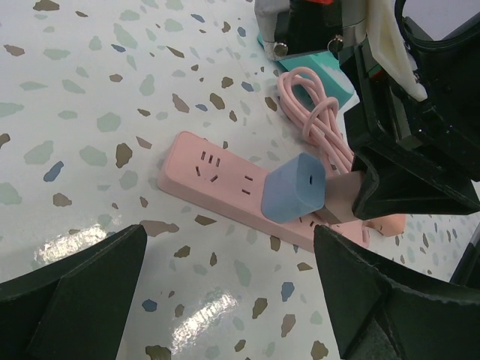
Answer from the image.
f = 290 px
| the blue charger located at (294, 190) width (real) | 51mm. |
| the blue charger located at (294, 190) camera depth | 201mm. |
